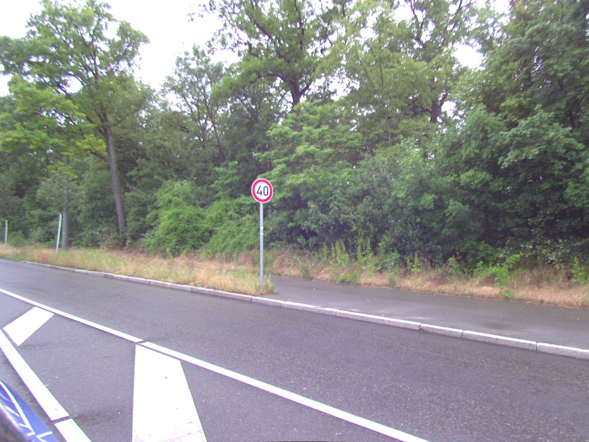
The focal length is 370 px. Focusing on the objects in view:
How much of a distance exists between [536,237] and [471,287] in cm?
263

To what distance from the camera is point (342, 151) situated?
63.2 ft

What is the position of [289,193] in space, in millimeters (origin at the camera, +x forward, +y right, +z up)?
(15481, -197, 1129)

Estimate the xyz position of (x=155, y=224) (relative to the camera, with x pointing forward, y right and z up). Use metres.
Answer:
(22.87, -8.52, -0.22)

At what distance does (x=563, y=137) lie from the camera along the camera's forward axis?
335 inches

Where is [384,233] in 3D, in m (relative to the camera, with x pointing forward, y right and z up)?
(13.50, 3.33, -0.44)

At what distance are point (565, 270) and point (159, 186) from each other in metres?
26.3

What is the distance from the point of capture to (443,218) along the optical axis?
12148mm

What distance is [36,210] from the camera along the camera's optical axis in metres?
45.9

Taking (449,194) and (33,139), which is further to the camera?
(33,139)

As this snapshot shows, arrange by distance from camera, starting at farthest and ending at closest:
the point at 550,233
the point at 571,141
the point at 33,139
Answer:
the point at 33,139, the point at 550,233, the point at 571,141

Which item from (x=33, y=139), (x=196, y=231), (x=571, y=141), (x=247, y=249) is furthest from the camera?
(x=33, y=139)

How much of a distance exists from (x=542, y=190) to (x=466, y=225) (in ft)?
7.37

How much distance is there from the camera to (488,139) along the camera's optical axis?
1049cm

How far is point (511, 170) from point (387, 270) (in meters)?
5.21

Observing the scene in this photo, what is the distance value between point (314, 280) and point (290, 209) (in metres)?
4.22

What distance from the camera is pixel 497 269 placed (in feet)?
32.7

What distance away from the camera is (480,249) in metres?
11.4

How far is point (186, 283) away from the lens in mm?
10448

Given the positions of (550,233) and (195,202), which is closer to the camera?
(550,233)

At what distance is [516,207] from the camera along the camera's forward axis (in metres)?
10.4

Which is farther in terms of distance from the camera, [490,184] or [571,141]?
[490,184]

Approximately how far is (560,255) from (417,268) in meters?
3.73
